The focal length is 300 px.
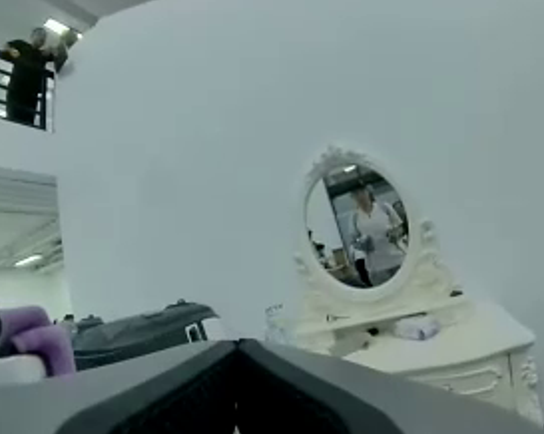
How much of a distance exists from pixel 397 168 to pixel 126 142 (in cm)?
174.4

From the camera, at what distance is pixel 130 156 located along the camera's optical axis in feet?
6.303

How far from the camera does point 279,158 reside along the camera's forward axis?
4.988 feet

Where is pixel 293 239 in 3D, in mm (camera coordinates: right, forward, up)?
(108, 1474, -112)

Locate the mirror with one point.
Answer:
[355, 223]

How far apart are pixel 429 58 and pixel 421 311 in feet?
3.813

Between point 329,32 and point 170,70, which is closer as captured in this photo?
point 329,32

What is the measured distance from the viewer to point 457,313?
3.793ft

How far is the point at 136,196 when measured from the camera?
6.143ft

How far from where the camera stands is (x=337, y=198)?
1.459 m

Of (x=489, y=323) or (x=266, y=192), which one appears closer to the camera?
(x=489, y=323)

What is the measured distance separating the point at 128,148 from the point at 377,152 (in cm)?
161.7

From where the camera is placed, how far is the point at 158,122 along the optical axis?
184.3 centimetres

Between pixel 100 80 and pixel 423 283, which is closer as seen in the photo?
pixel 423 283

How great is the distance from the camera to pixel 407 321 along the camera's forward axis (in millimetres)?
1200

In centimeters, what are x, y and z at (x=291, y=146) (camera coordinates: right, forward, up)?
(10.4, 150.3, 35.8)

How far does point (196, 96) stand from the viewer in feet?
5.711

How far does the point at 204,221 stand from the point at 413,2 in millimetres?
1652
